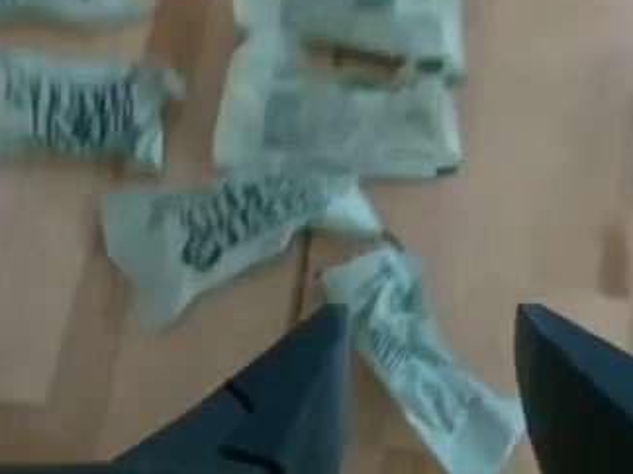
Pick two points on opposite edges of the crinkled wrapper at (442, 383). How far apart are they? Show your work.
Real size ≈ 5.4 cm
Endpoints: (351, 261), (503, 466)
Apparent size = √((503 − 351)² + (466 − 261)²) = 255 px
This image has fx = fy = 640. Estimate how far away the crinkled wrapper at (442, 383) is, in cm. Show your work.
Distance = focal length × real size / apparent size = 640 × 5.4 / 255 = 13.6 cm
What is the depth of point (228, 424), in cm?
6.5
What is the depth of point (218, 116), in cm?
14.3
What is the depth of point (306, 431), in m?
0.069
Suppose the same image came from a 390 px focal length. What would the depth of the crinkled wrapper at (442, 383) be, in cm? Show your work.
Distance = focal length × real size / apparent size = 390 × 5.4 / 255 = 8.3 cm
